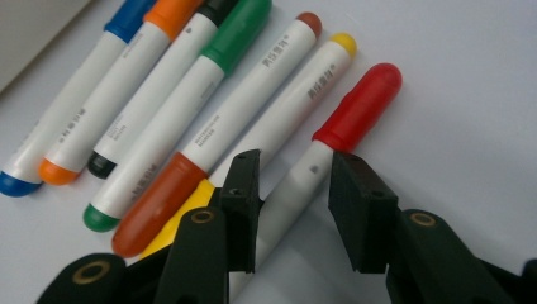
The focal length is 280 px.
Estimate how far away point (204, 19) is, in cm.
13.5
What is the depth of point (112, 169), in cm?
12.2
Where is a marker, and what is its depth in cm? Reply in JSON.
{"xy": [122, 189], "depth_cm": 11.7}
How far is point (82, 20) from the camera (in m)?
0.161
